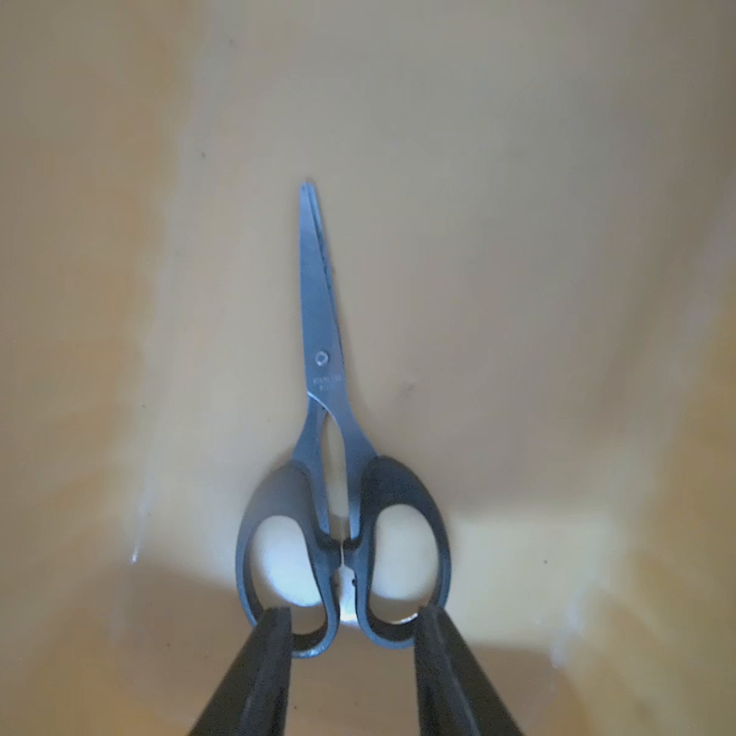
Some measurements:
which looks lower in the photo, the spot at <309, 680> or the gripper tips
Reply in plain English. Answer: The spot at <309, 680> is lower in the photo.
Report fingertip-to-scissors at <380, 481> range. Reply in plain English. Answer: Straight-line range from the fingertips to the scissors at <380, 481>: 3.6 cm.
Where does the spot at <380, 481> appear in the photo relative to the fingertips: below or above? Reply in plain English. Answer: In the photo, the spot at <380, 481> is above the fingertips.
